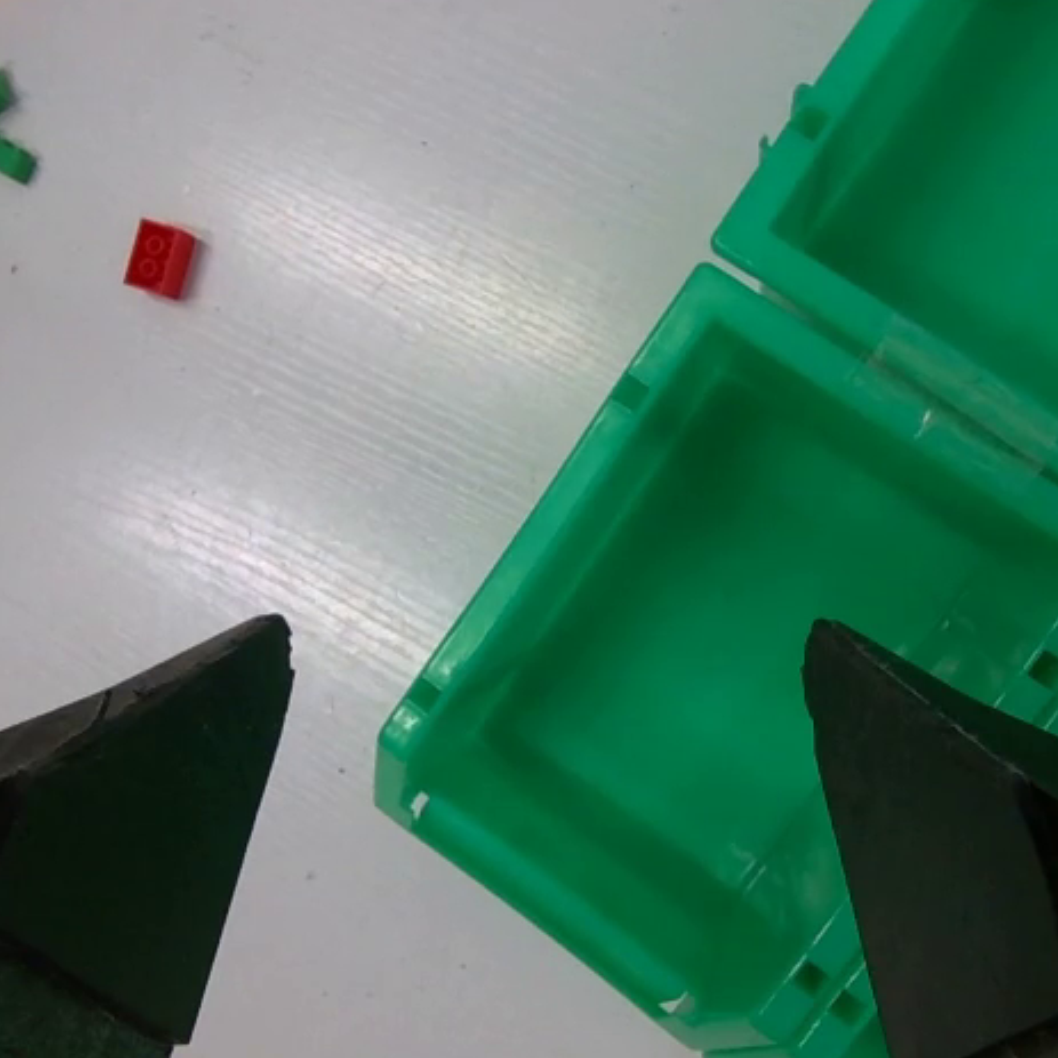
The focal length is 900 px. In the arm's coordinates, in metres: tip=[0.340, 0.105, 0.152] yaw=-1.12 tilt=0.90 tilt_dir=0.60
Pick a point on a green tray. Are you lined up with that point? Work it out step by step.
Green tray: at (1022, 195)
Going straight down, the gripper lands at: (645, 588)
Error right in the image ≈ 0.113 m
Error up in the image ≈ 0.118 m
Image right, in the arm's axes = (cos(yaw), sin(yaw)) = (cos(-1.12), sin(-1.12)) = (0.436, -0.900)
Image up, in the arm's axes = (-sin(yaw), cos(yaw)) = (0.900, 0.436)
Move = error right × image right + error up × image up = 0.113 × (0.436, -0.900) + 0.118 × (0.900, 0.436) = (0.155, -0.050) m
Goal = tip + move = (0.340, 0.105) + (0.155, -0.050) = (0.495, 0.055) m
Length of the move = √(0.155² + (-0.050)²) = 0.163 m
Lined up (within 0.02 m)? 0.163 ≥ 0.02, so no
